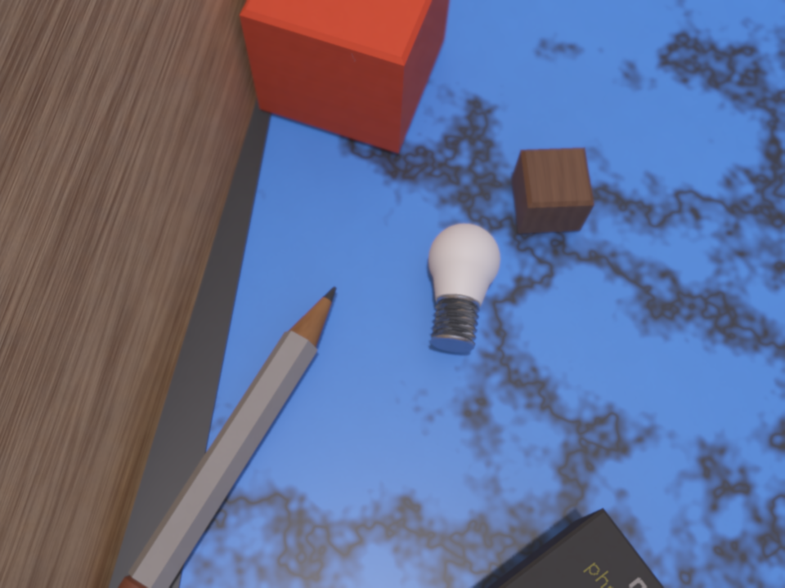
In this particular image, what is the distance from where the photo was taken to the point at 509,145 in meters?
0.246

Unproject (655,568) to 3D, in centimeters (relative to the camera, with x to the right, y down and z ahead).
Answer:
(6.5, 6.8, 20.4)

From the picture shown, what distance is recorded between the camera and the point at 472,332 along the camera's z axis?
212 mm

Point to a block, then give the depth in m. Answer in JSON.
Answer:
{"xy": [552, 189], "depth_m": 0.221}

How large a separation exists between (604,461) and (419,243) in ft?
0.253

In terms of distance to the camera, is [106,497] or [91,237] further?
[106,497]

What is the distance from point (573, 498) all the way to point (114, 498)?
11.1 centimetres

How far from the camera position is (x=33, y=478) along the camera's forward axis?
14.5 cm

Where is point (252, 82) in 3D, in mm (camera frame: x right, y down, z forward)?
(-41, -61, 240)

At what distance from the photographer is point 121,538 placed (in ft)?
0.657

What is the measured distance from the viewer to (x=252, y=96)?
24.3 cm

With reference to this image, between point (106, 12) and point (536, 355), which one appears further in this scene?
point (536, 355)

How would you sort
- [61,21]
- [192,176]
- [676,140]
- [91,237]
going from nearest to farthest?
[61,21] < [91,237] < [192,176] < [676,140]

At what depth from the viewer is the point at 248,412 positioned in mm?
204

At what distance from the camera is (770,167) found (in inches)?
9.68

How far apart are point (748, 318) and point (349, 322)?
0.110m

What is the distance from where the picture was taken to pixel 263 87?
0.234 m

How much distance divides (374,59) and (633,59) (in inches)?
3.84
